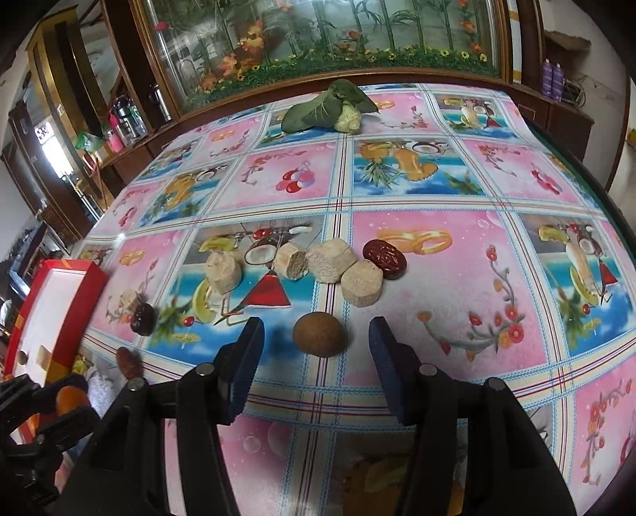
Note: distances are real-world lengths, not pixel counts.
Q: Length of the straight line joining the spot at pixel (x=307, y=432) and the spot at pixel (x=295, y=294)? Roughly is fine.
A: 3 inches
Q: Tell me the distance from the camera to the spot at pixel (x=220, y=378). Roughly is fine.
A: 3 inches
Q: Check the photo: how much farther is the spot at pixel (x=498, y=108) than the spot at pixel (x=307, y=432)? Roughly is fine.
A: 7 inches
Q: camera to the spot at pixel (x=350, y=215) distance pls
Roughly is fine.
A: 7 inches
